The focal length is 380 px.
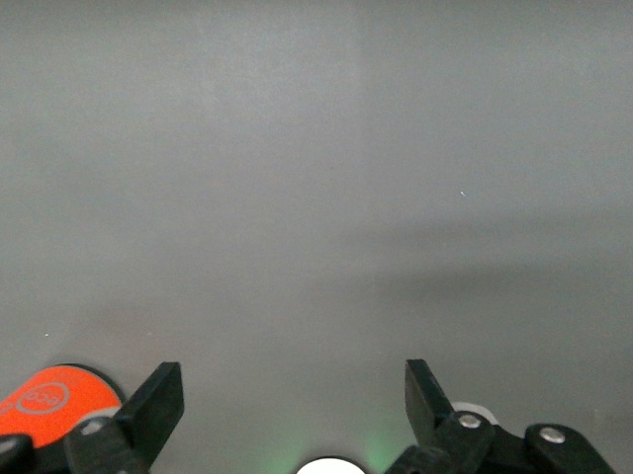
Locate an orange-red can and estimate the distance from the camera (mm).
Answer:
(45, 400), 580 mm

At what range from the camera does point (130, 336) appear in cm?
64.3

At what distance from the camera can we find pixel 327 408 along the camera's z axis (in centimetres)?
65.1

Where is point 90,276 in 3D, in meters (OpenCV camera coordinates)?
(-0.372, 0.057, 0.619)

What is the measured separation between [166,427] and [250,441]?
24.55 inches

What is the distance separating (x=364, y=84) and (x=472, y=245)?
0.275 m

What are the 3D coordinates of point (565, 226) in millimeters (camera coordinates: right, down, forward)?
(351, -21, 543)

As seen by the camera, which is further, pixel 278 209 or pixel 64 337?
pixel 64 337

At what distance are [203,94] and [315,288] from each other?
0.325m

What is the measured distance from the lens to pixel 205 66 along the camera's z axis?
522 millimetres

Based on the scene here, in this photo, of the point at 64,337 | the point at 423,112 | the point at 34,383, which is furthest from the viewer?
the point at 64,337

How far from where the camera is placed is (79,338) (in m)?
0.651

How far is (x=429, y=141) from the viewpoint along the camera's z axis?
1.726ft

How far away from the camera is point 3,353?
67.0 centimetres

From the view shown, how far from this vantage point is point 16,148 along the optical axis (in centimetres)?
57.1

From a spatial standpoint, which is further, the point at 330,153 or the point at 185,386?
the point at 185,386

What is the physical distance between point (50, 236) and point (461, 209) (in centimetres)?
63.4

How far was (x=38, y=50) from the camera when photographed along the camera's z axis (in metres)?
0.532
